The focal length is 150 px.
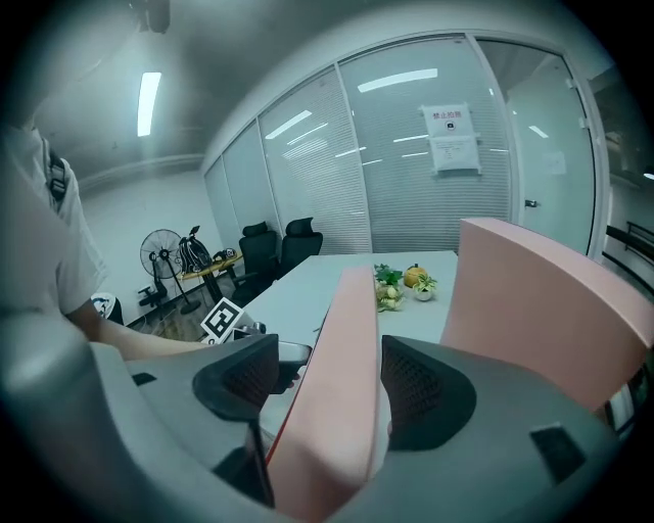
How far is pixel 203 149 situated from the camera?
7.474 feet

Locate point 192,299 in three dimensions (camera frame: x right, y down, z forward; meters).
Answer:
(-2.728, 0.822, 2.549)

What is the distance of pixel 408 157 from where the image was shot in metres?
0.907

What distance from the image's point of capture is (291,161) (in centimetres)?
141.6

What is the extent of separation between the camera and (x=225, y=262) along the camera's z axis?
169.6cm

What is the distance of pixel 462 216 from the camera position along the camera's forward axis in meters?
0.864

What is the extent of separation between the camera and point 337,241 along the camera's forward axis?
1.504 metres

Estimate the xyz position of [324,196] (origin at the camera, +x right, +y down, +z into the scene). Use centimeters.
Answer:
(-0.6, -59.7, 138.9)

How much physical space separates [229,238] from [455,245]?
349.8 centimetres

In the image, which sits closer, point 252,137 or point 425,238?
point 425,238

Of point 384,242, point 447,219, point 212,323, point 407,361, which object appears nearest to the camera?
point 407,361

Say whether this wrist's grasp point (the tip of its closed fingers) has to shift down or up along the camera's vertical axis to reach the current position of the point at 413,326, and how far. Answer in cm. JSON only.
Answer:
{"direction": "down", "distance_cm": 14.6}

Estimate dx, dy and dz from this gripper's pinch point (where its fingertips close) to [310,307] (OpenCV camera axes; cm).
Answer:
(-5.2, 13.7, 48.6)

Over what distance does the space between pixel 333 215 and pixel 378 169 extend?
1.852 feet

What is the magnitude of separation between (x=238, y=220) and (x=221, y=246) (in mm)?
1286

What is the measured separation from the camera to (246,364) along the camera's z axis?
5.9 centimetres

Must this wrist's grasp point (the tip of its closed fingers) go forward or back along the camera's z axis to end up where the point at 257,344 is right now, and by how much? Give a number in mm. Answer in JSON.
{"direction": "back", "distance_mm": 34}

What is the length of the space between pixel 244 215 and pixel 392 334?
249.9cm

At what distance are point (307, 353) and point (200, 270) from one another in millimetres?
1966

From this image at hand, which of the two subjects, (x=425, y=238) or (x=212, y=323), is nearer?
(x=212, y=323)

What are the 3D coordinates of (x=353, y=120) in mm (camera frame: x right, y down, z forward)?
(223, -1115, 966)

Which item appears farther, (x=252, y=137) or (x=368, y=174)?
(x=252, y=137)

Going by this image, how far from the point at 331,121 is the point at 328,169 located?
42.8cm

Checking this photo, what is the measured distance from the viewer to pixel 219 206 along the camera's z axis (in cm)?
264.9

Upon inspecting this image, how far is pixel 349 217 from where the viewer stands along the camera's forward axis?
4.378 ft

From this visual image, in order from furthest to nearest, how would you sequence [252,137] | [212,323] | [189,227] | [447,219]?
[189,227] > [252,137] > [447,219] > [212,323]

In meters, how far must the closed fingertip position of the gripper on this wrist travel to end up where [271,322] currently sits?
0.513
